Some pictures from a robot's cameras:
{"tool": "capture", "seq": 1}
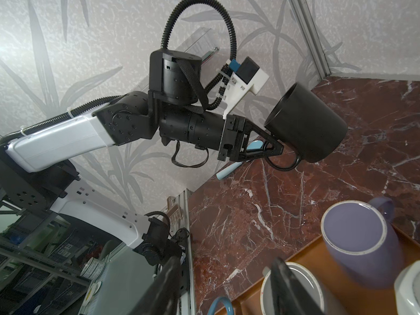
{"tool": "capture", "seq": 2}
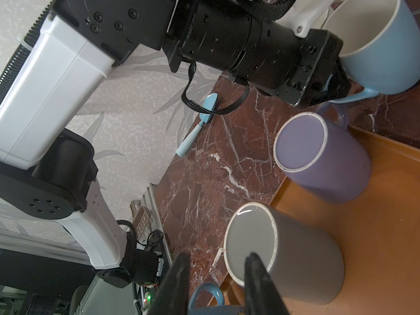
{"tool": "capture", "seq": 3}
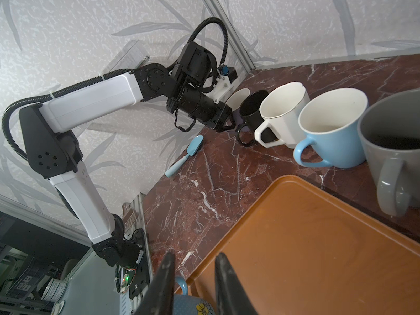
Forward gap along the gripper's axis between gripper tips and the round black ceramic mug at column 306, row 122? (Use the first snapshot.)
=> 18.8 cm forward.
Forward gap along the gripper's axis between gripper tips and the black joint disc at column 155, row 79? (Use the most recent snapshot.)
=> About 31.6 cm along the axis.
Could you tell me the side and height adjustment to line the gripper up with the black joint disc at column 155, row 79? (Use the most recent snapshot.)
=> 6.7 cm left and 6.1 cm up, roughly.
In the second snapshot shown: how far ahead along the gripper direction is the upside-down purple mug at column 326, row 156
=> 14.9 cm from the fingertips.
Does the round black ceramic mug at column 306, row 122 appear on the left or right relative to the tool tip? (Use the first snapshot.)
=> Looks like right.
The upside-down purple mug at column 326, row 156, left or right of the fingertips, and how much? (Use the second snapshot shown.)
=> 12.3 cm right.
